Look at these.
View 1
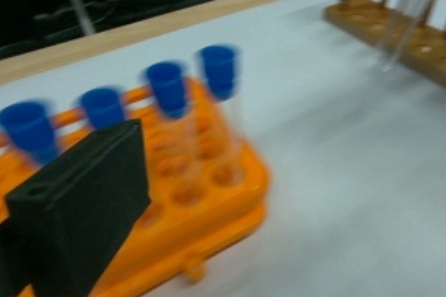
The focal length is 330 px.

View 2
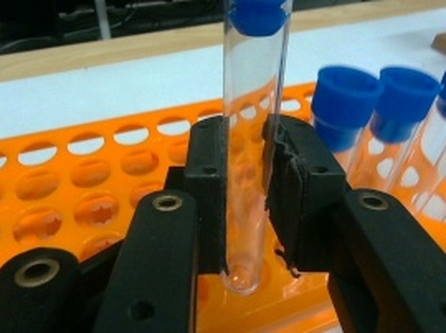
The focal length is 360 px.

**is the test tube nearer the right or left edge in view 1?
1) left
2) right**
1

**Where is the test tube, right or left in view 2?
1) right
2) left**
1

